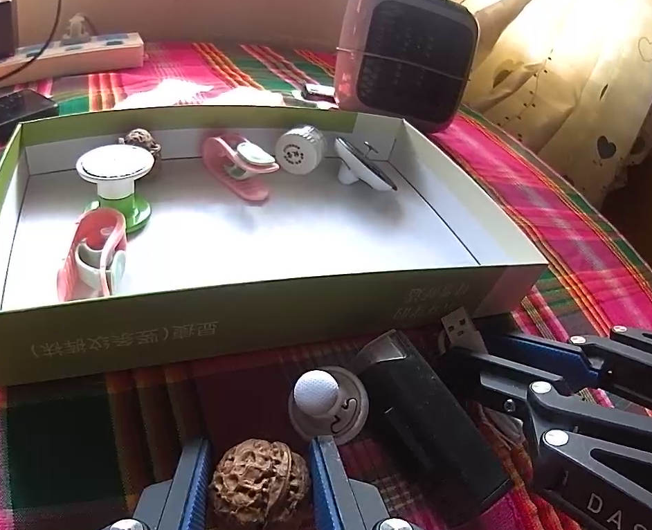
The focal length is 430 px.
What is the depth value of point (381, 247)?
21.8cm.
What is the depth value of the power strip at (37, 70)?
31.5cm.
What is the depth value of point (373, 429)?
13.6cm.
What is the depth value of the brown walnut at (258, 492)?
9.2cm.
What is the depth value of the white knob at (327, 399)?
11.3cm.
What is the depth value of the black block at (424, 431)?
12.3cm.
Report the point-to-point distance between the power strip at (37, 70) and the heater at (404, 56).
33.4cm.
